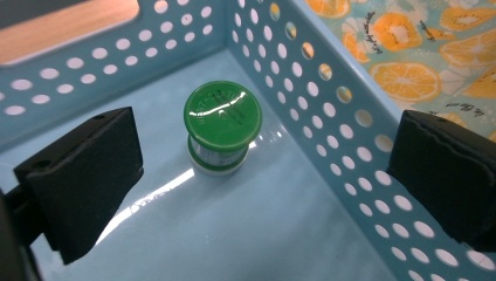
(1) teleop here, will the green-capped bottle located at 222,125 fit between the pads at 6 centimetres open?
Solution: Yes.
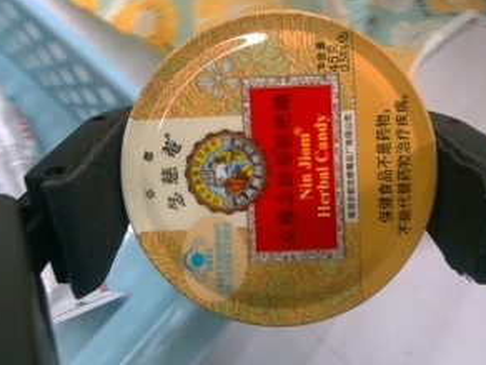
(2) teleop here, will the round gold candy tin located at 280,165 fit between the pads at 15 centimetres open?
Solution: Yes.
